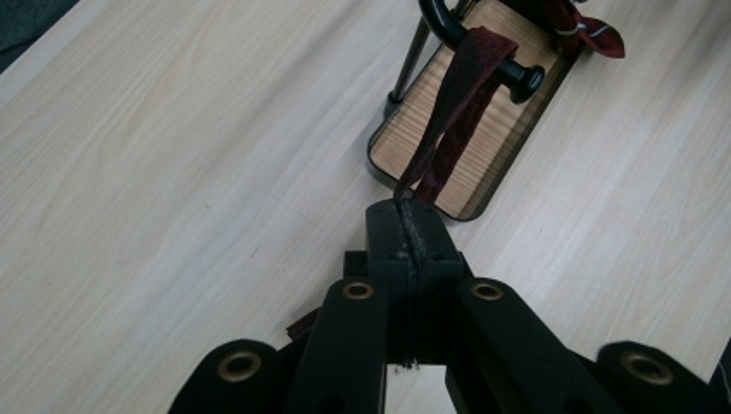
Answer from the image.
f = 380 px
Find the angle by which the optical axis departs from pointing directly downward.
11°.
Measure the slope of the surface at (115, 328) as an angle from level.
0°.
